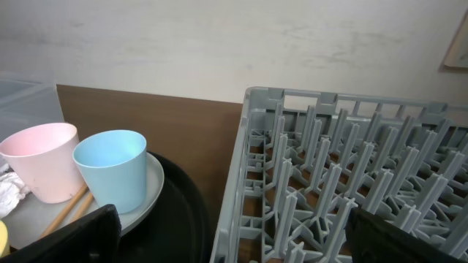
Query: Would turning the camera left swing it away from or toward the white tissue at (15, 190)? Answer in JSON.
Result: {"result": "toward"}
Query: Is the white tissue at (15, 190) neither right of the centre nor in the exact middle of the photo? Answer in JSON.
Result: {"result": "yes"}
